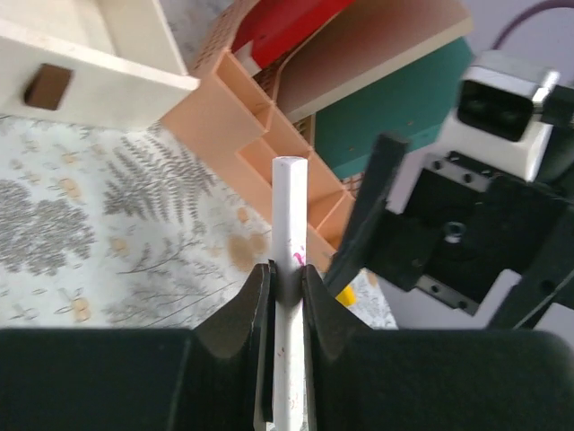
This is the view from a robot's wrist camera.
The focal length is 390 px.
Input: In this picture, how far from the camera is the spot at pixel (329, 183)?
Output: 21.0 in.
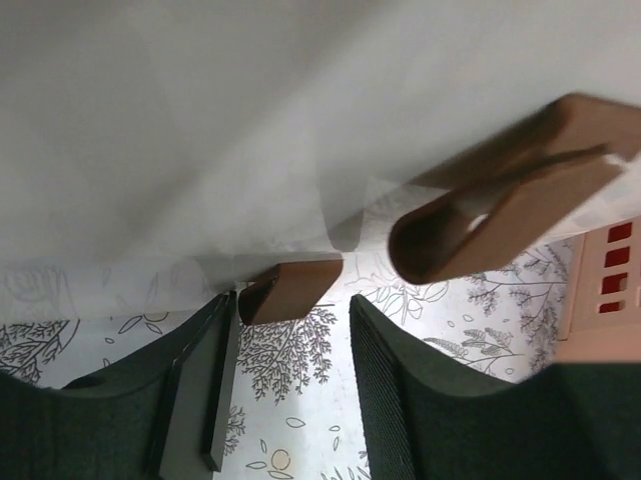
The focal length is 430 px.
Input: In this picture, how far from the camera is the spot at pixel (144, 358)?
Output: 3.3 in.
